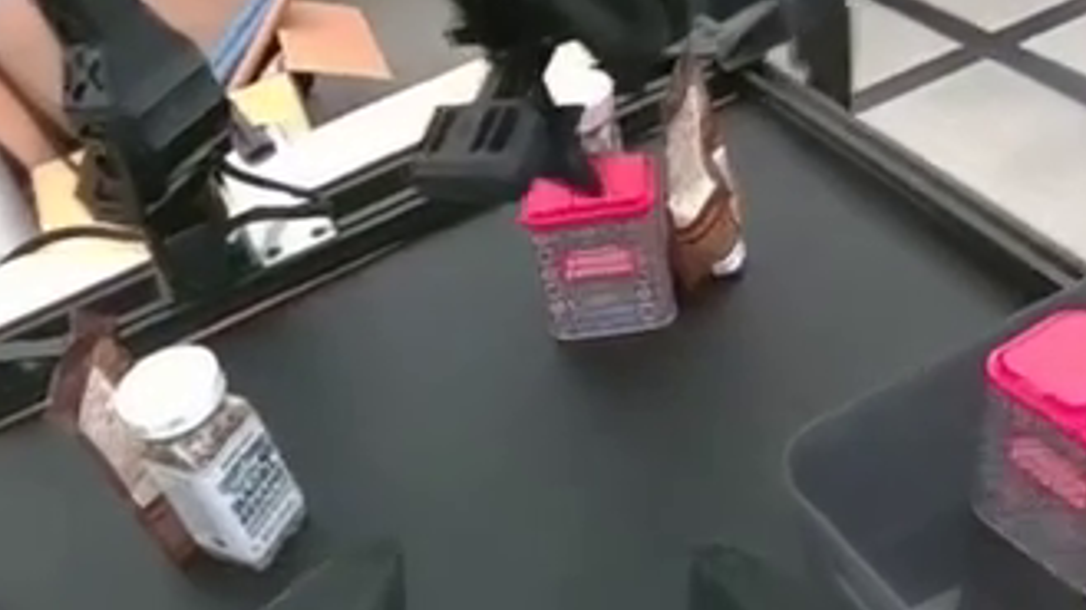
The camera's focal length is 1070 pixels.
<question>Sliding the camera sideways to centre the jar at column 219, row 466, which way should it move, right or left? Format: JSON</question>
<answer>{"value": "left"}</answer>
<question>To back away from the jar, should the gripper move toward the right or left side of the image? Format: JSON</question>
<answer>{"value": "right"}</answer>
